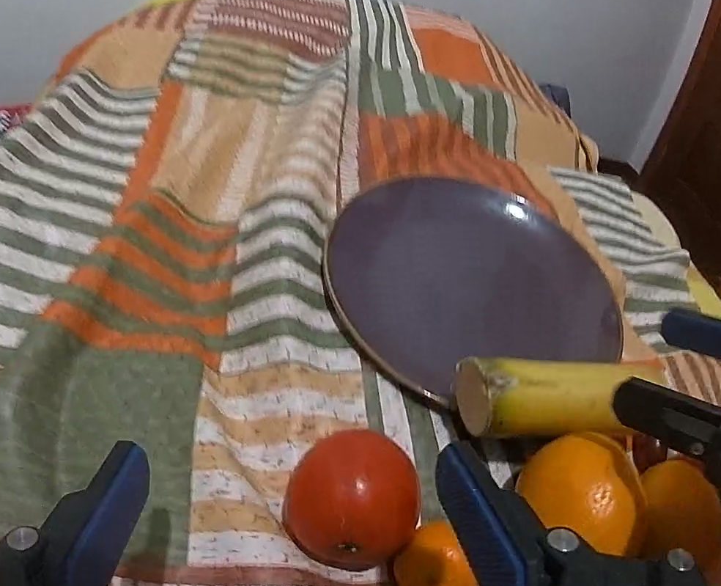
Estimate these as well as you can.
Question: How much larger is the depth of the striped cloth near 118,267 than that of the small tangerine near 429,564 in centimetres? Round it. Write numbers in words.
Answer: seven centimetres

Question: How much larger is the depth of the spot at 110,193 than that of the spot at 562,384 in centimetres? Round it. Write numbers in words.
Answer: eleven centimetres

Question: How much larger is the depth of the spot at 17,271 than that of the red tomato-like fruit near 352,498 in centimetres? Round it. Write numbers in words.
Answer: eight centimetres

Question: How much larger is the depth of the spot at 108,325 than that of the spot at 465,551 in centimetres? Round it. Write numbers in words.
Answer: ten centimetres

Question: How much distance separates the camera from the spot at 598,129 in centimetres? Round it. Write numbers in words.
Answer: one hundred seventy-eight centimetres

